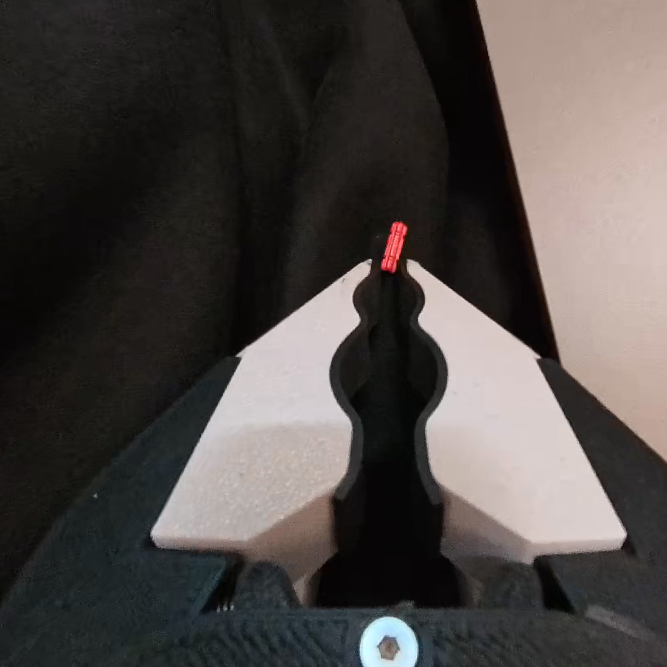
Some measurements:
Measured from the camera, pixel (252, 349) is ten centimetres away.
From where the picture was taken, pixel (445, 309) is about eleven centimetres away.
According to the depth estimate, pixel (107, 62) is twelve centimetres from the camera.
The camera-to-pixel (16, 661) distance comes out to six centimetres.
